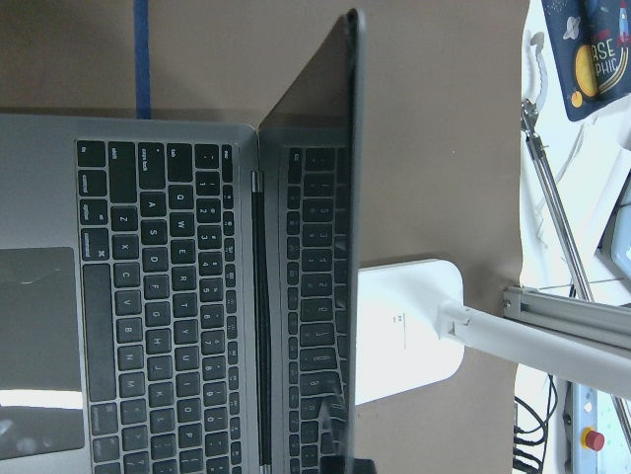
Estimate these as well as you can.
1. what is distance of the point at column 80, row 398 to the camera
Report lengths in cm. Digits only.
32
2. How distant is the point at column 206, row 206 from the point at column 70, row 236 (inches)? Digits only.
4
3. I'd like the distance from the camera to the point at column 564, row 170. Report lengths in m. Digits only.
0.71
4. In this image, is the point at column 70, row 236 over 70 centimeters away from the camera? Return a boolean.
false
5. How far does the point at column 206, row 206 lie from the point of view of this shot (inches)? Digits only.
14
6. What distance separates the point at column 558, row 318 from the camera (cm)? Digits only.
46
